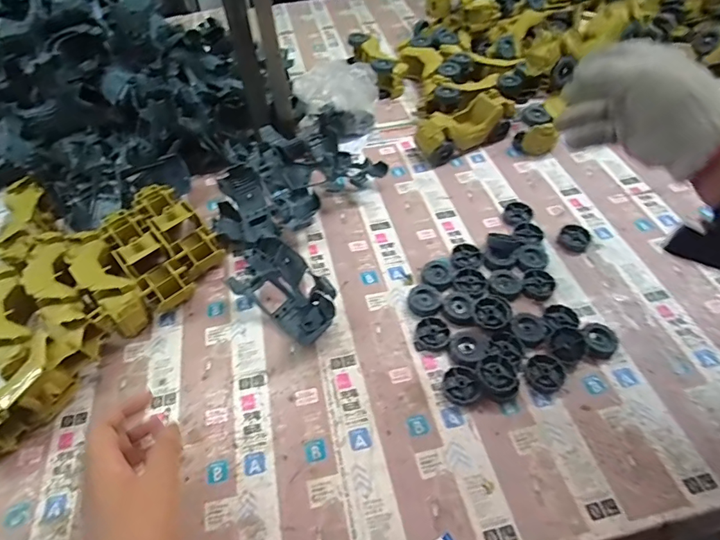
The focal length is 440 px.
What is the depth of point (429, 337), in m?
0.487
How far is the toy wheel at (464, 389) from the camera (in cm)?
45.2
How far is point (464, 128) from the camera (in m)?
0.657
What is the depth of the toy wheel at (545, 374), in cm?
45.9
